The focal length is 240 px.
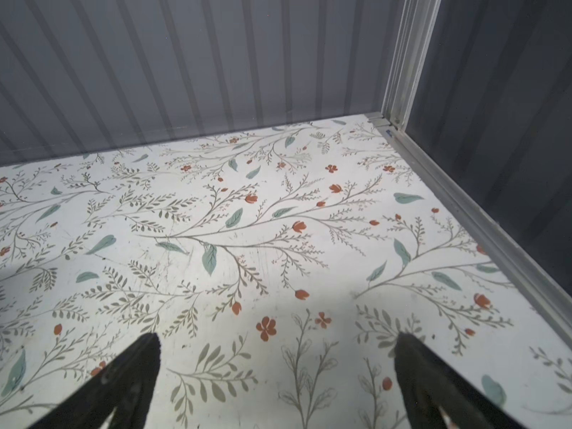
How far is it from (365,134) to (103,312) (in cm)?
39.4

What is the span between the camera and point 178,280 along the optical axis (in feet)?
0.750

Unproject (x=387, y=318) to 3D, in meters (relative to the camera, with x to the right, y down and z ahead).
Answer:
(0.081, 0.077, 0.195)

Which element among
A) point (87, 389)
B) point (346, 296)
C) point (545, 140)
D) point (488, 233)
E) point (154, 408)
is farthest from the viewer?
point (488, 233)

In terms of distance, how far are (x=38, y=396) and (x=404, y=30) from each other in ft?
1.902

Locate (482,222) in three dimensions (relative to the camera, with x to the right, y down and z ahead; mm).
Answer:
(237, 9, 297)

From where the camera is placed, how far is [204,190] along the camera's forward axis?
317mm

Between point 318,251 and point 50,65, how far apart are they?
47.5 centimetres

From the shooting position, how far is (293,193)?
0.302 m

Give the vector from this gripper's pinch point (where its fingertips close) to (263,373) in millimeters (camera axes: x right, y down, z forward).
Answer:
(-12, 58, 79)

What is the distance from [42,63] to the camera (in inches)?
13.63

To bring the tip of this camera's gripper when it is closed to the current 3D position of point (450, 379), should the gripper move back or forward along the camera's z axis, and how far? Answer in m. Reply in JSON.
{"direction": "back", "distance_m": 0.021}

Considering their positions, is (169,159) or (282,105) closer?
(169,159)

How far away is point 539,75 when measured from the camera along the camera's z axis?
23.9 centimetres

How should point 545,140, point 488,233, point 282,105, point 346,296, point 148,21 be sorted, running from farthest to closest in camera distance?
point 282,105
point 148,21
point 488,233
point 545,140
point 346,296

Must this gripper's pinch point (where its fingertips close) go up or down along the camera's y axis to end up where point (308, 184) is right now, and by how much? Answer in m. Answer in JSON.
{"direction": "up", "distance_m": 0.085}

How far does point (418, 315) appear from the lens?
195 mm

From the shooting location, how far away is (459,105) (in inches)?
13.09

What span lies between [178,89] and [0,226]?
0.979 ft

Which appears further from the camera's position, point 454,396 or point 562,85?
point 562,85

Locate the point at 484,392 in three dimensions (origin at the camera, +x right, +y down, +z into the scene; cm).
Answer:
(12.8, 10.7, 16.1)

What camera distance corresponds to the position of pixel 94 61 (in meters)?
0.355

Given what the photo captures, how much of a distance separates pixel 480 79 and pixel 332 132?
19.2 centimetres

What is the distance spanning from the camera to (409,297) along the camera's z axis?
0.205 m

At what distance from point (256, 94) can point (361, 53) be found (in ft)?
0.619

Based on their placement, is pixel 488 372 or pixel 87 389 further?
pixel 488 372

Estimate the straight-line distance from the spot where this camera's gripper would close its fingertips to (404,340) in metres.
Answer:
0.050
